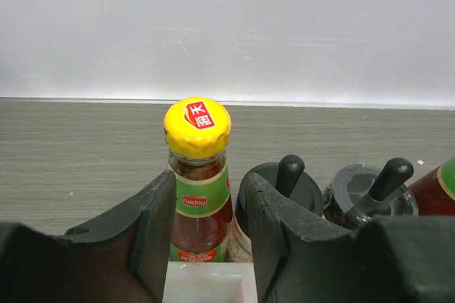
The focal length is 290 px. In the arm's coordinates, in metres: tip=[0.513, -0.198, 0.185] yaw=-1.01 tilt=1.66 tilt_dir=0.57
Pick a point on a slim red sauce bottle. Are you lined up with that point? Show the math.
Slim red sauce bottle: pixel (197, 117)
Going straight down, the gripper lands at: (210, 179)
Error right in the image ≈ -0.008 m
Error up in the image ≈ 0.015 m
Image right, in the arm's axes = (cos(yaw), sin(yaw)) = (cos(-1.01), sin(-1.01)) = (0.532, -0.847)
Image up, in the arm's axes = (-sin(yaw), cos(yaw)) = (0.847, 0.532)
Move = error right × image right + error up × image up = -0.008 × (0.532, -0.847) + 0.015 × (0.847, 0.532) = (0.008, 0.015) m
Goal = tip + move = (0.513, -0.198) + (0.008, 0.015) = (0.521, -0.183) m
Length of the move = √(0.008² + 0.015²) = 0.017 m
Lined up (within 0.02 m)? 0.017 < 0.02, so yes
